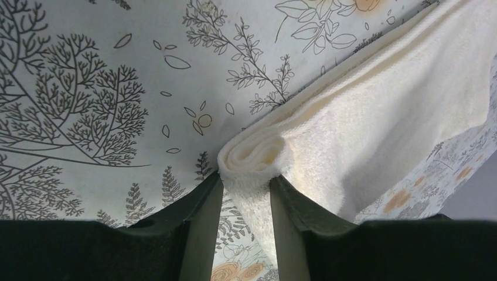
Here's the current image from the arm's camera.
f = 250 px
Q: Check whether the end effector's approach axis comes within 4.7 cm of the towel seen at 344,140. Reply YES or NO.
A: NO
